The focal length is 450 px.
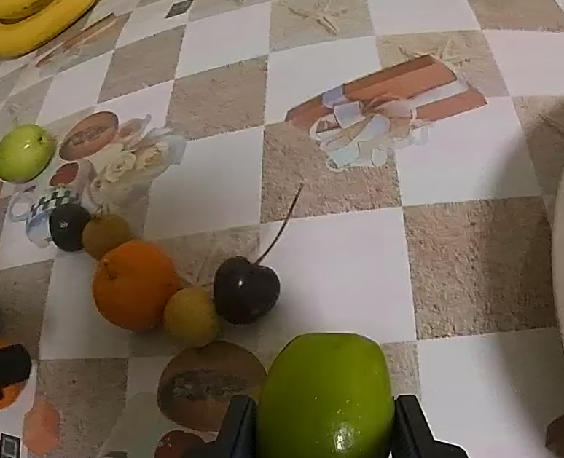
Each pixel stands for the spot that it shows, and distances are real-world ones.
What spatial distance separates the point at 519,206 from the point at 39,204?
0.955 feet

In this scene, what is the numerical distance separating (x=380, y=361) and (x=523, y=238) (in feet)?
0.359

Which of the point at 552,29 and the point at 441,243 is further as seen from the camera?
the point at 552,29

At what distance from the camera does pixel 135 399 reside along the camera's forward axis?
0.192 m

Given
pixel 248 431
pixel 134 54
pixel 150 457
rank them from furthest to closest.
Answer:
pixel 134 54
pixel 150 457
pixel 248 431

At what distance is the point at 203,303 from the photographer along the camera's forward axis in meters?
0.184

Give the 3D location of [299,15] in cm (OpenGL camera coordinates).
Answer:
(0.9, 14.9, -28.7)

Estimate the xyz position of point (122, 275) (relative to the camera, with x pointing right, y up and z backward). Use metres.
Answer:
(-0.070, -0.019, -0.186)

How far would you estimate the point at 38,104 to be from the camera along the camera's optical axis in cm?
34.0

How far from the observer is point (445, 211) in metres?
0.192

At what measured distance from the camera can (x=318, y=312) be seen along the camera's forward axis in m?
0.187

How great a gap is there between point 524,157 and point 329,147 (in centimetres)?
9.8

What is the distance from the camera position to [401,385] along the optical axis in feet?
0.534

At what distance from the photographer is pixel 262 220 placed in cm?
21.7

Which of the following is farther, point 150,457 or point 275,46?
point 275,46

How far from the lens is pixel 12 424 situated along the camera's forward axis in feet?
0.672

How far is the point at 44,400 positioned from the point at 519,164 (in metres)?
0.274
